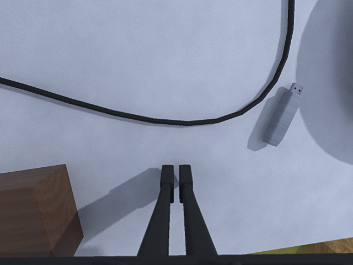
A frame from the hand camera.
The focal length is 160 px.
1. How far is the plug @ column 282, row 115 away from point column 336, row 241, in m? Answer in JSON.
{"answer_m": 1.280}
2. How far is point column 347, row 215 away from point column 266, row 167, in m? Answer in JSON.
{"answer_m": 0.093}
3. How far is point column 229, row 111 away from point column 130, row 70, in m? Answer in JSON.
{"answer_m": 0.069}
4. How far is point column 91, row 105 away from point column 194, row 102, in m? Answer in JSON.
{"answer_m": 0.062}
